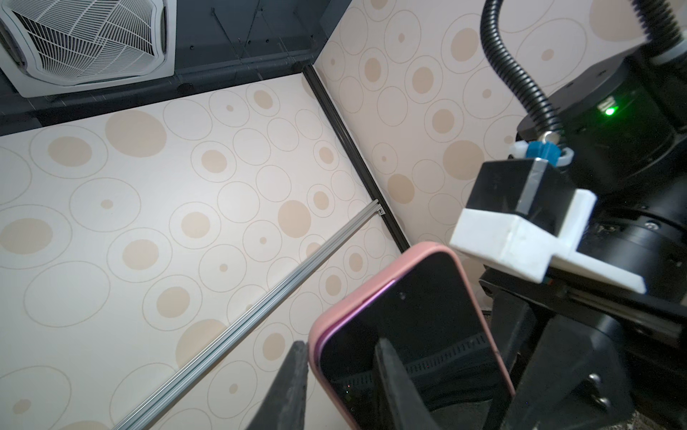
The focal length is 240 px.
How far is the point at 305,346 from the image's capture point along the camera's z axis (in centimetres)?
8.6

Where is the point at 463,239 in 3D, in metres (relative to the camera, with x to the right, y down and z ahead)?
(0.060, 0.011, 0.117)

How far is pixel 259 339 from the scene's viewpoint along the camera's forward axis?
1.933ft

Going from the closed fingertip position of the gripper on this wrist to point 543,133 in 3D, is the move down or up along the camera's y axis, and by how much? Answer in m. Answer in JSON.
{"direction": "up", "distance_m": 0.088}

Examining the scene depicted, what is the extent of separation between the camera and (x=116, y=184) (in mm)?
498

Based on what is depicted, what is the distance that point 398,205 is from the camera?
86.6cm

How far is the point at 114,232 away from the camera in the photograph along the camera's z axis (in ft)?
1.573

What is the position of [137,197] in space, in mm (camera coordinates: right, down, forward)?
(-432, -34, 512)

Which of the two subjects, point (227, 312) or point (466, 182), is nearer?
point (227, 312)

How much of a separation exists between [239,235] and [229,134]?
0.851ft

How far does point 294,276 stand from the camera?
655 millimetres

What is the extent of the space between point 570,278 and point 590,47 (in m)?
0.527

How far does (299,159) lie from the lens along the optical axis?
76.4cm

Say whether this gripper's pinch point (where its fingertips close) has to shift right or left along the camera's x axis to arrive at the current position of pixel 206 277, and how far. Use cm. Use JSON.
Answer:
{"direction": "left", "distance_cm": 30.7}

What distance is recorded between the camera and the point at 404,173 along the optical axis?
0.791m

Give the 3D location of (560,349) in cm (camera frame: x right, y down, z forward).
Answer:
(11.1, 6.3, 12.1)

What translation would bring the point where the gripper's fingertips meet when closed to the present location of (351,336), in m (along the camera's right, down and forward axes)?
(0.005, -0.006, 0.000)

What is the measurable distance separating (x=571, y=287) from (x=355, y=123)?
0.781 meters

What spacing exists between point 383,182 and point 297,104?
0.386 m

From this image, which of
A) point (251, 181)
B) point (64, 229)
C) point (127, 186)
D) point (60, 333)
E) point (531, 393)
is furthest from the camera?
point (251, 181)

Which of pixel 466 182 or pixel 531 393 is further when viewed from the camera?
pixel 466 182

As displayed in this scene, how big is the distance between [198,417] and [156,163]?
0.514m

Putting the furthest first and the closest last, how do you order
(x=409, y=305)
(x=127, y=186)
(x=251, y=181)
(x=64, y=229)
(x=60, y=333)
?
(x=251, y=181) > (x=127, y=186) > (x=64, y=229) > (x=60, y=333) > (x=409, y=305)

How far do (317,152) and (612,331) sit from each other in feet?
2.523

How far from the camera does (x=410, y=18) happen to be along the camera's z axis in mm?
588

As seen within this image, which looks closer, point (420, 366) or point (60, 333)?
point (420, 366)

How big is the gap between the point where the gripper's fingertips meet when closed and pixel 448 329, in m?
0.051
